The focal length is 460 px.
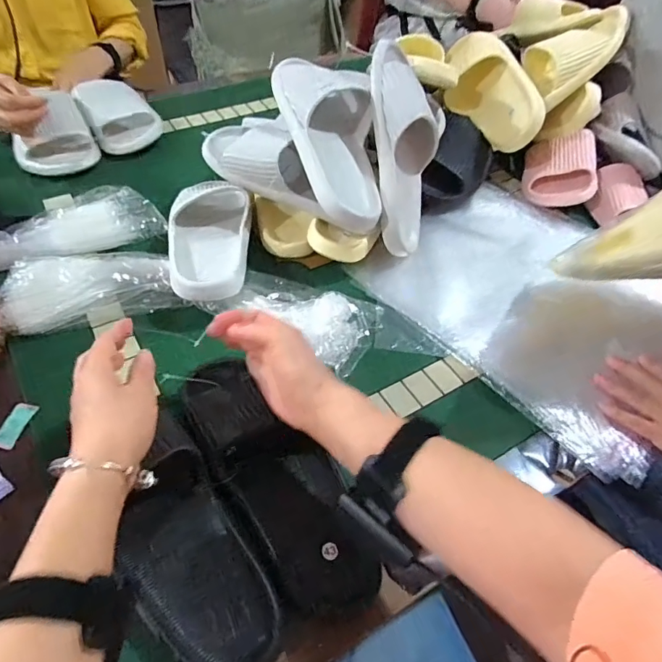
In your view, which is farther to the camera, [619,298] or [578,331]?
[619,298]

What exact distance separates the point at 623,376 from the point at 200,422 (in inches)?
18.26

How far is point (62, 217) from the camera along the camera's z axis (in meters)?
0.595

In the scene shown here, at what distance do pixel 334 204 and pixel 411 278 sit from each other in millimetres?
147

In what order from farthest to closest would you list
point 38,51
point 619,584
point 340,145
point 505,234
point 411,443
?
point 38,51, point 505,234, point 340,145, point 411,443, point 619,584

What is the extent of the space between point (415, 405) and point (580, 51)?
536mm

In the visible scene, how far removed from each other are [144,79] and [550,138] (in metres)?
1.585

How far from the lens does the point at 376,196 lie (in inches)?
22.76

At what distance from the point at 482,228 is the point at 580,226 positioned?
5.87 inches

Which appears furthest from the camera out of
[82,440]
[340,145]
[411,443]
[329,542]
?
[340,145]

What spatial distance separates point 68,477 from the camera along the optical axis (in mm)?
276

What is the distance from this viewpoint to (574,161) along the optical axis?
0.687 m

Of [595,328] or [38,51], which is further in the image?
[38,51]

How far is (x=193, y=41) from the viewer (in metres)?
1.256

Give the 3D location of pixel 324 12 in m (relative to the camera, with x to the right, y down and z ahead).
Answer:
(-0.018, -0.918, 1.326)

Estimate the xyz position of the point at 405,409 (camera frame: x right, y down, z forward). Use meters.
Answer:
(0.082, 0.086, 0.501)

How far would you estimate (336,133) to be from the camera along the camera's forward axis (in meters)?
0.622

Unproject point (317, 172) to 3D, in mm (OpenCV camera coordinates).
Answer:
(-16, -188, 546)

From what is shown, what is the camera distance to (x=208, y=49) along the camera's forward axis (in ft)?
3.979

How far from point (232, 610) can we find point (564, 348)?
17.38 inches

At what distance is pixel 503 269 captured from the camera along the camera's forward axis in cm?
62.6

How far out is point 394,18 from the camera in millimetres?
1425
